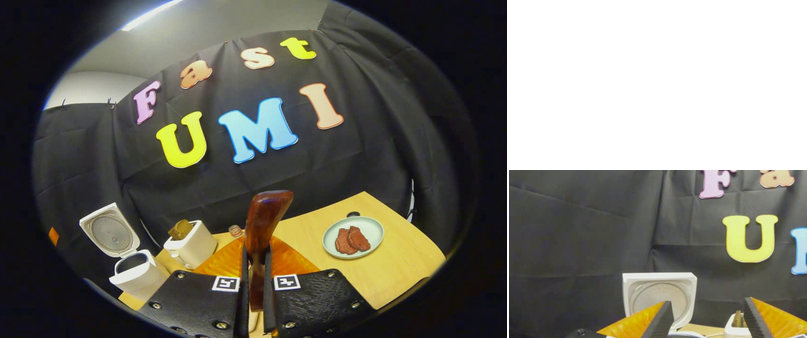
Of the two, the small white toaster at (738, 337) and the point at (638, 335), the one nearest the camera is the point at (638, 335).
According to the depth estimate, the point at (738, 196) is 92.0 centimeters from the camera.
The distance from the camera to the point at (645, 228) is 120.0 centimeters.
